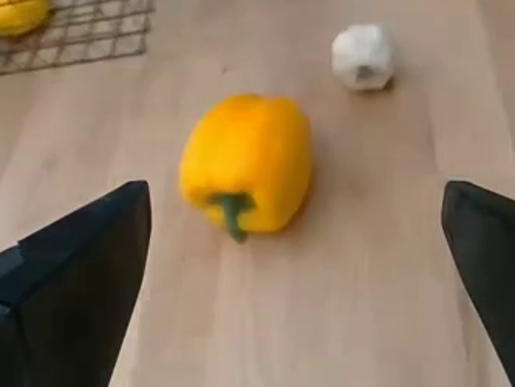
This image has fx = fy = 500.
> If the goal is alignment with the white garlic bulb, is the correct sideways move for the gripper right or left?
right
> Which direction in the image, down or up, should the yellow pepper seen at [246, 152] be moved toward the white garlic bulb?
up
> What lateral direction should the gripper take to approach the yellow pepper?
left
